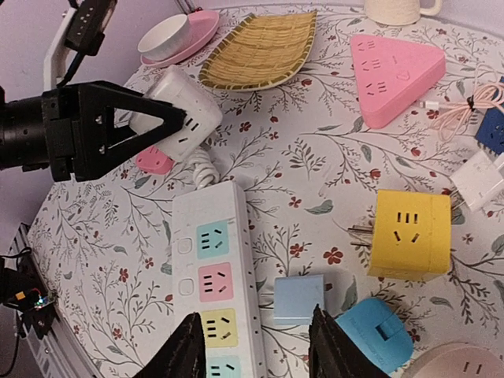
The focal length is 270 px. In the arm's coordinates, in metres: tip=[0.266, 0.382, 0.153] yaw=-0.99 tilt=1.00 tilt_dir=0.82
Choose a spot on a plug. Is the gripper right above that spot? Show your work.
Plug: at (412, 231)
Where the gripper would land: (314, 322)
Error right in the picture: about 0.085 m
Error up in the picture: about 0.051 m
Picture right, in the arm's axes = (cos(yaw), sin(yaw)) = (cos(-0.99), sin(-0.99)) = (0.549, -0.836)
Picture up, in the arm's axes = (-sin(yaw), cos(yaw)) = (0.836, 0.549)
Move = error right * picture right + error up * picture up = 0.085 * (0.549, -0.836) + 0.051 * (0.836, 0.549) = (0.089, -0.043) m
Goal = tip + move = (0.266, 0.382) + (0.089, -0.043) = (0.355, 0.339) m
Distance to move = sqrt(0.089^2 + (-0.043)^2) = 0.099 m
Lined up (within 0.02 m)? 0.099 >= 0.02, so no
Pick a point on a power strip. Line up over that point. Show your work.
Power strip: at (214, 277)
Where the gripper would land: (314, 322)
Error right in the picture: about -0.082 m
Error up in the picture: about 0.044 m
Picture right, in the arm's axes = (cos(yaw), sin(yaw)) = (cos(-0.99), sin(-0.99)) = (0.549, -0.836)
Picture up, in the arm's axes = (-sin(yaw), cos(yaw)) = (0.836, 0.549)
Move = error right * picture right + error up * picture up = -0.082 * (0.549, -0.836) + 0.044 * (0.836, 0.549) = (-0.008, 0.093) m
Goal = tip + move = (0.266, 0.382) + (-0.008, 0.093) = (0.258, 0.475) m
Distance to move = sqrt((-0.008)^2 + 0.093^2) = 0.093 m
Lined up before moving (within 0.02 m)? 0.093 >= 0.02, so no
